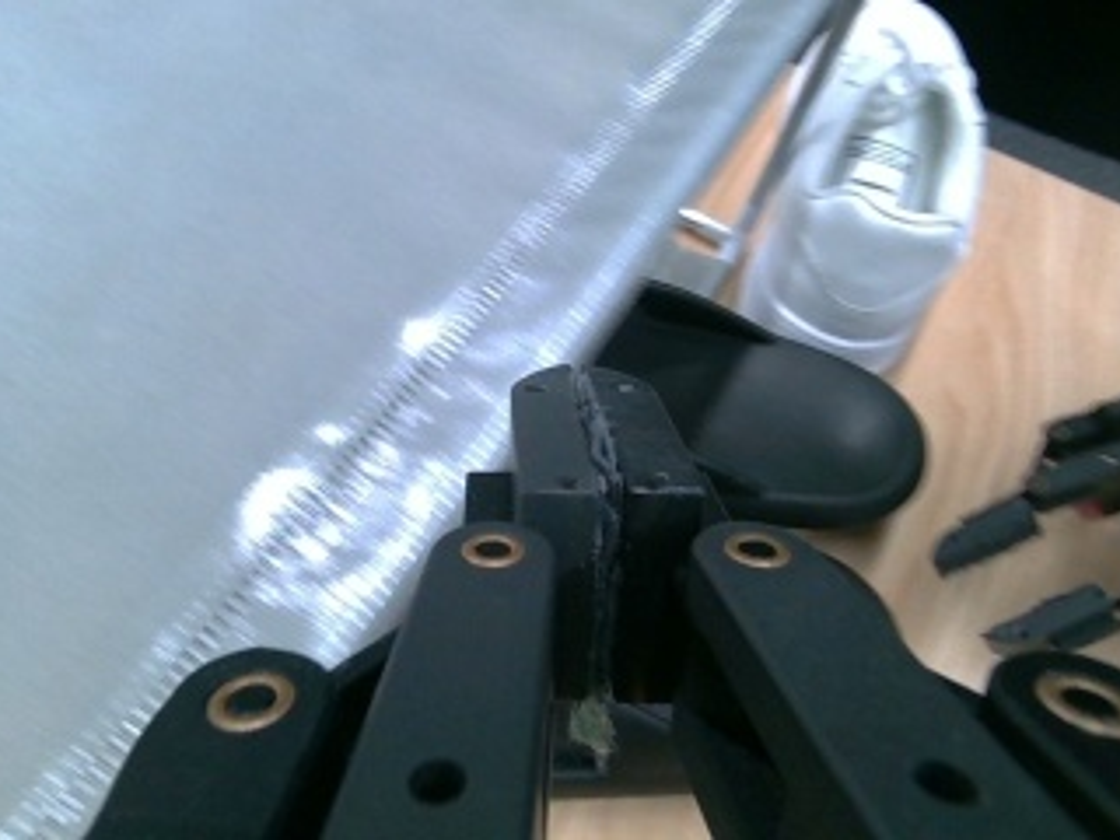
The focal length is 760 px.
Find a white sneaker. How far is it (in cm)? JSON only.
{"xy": [869, 218], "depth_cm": 30.0}
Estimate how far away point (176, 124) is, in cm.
17.8
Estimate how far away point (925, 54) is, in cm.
37.3
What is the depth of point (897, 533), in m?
0.34
